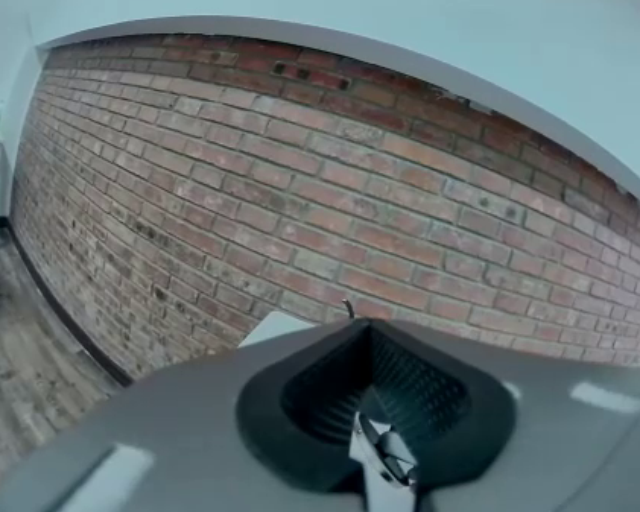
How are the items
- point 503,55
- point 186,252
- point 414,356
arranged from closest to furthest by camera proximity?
point 414,356, point 503,55, point 186,252

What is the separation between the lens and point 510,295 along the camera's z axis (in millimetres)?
491

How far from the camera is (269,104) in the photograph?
53.0 centimetres

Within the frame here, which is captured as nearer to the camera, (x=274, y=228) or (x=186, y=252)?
(x=274, y=228)

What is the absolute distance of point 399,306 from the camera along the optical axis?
557 mm

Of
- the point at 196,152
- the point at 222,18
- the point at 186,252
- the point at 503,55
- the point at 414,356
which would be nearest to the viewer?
the point at 414,356

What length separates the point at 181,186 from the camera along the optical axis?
2.057 ft

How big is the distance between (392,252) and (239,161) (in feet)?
1.507

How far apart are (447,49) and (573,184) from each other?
533mm

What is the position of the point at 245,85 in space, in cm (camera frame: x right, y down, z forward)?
(-22.9, -45.5, 53.5)

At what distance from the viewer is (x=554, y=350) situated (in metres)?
0.489

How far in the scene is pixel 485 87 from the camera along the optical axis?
0.313m

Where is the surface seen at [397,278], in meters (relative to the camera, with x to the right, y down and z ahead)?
(0.186, 0.060, 0.544)

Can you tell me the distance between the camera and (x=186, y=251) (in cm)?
65.8

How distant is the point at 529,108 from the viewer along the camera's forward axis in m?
0.294

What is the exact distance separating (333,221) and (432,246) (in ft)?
0.818

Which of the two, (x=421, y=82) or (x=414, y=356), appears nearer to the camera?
(x=414, y=356)

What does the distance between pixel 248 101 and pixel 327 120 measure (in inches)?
9.27

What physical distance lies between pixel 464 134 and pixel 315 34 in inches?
17.08

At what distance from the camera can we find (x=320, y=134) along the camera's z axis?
518mm

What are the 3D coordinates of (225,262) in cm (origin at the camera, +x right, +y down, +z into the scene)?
(-25.6, 2.1, 63.3)

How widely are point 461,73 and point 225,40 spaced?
695 millimetres

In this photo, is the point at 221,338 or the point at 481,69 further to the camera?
the point at 221,338
